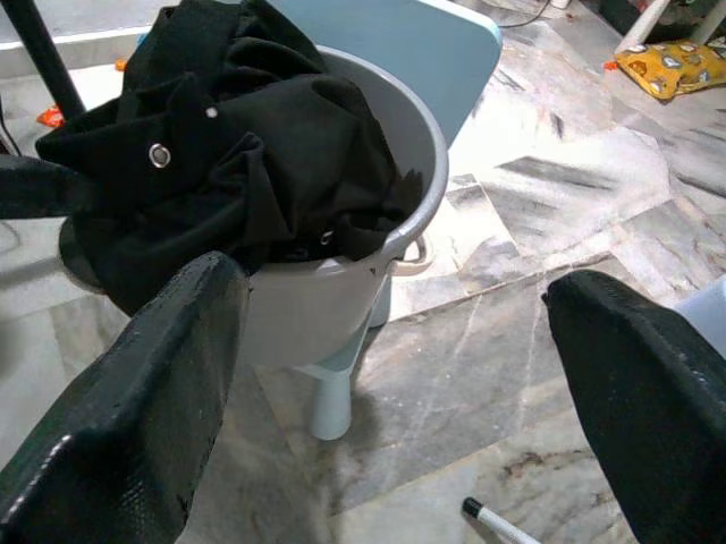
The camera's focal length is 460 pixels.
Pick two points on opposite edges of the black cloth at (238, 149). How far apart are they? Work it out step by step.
Real size: about 24.3 cm
Edge pixels: (82, 252), (345, 80)
Size in pixels = sqrt((345 - 82)^2 + (252 - 80)^2) = 314 px
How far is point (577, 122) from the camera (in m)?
1.459
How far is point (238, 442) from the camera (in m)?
0.836
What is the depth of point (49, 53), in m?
0.705
